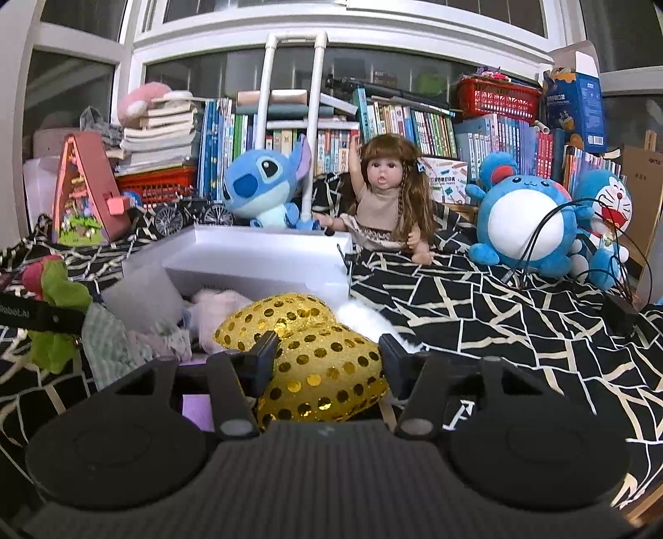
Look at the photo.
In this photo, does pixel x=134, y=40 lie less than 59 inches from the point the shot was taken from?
Yes.
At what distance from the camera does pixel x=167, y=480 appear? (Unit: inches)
Around 1.6 inches.
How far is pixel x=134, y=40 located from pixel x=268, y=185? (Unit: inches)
Around 32.4 inches.
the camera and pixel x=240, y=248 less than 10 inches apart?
No.
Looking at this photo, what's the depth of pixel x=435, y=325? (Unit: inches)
Around 12.8 inches.
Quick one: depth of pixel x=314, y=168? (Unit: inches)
Around 26.0 inches.
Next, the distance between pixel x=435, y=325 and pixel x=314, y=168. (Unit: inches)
Around 18.1 inches.
